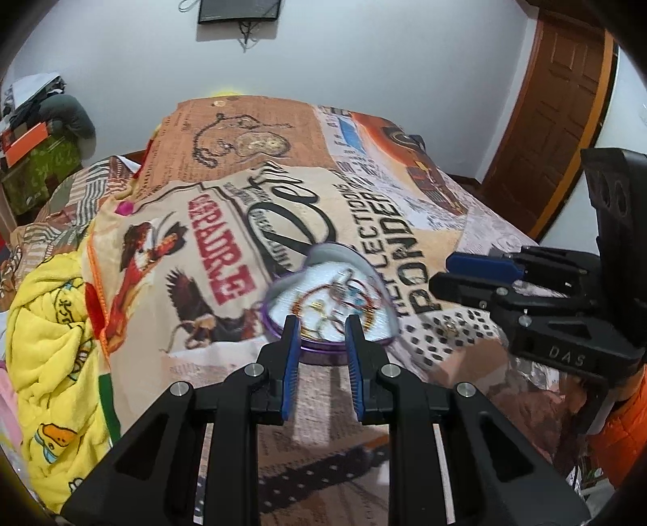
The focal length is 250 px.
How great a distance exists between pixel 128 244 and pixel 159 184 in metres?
0.153

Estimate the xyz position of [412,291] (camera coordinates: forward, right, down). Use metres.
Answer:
(0.242, 0.090, 0.031)

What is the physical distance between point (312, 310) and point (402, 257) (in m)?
0.131

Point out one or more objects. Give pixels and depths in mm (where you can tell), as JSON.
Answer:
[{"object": "yellow towel", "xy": [53, 324]}, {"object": "purple heart-shaped box", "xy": [330, 302], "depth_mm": 189}, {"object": "printed blanket", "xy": [364, 211], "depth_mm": 289}, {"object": "wooden door", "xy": [558, 101]}]

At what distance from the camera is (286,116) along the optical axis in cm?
59.5

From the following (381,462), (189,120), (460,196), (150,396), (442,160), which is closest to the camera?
(381,462)

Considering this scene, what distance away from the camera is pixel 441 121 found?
146.7 cm

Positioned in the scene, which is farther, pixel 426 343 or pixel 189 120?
pixel 189 120

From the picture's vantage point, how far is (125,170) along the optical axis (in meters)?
0.600

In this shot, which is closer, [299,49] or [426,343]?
[426,343]

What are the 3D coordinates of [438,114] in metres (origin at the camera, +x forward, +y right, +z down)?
(1.414, 0.811, -1.045)

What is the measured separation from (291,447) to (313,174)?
360 mm

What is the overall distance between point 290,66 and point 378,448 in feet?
4.852

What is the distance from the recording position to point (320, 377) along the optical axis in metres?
0.165

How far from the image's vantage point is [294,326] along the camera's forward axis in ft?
0.361

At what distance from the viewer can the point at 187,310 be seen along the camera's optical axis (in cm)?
18.6

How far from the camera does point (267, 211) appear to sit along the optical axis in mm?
261

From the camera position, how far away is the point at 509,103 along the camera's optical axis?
1338mm
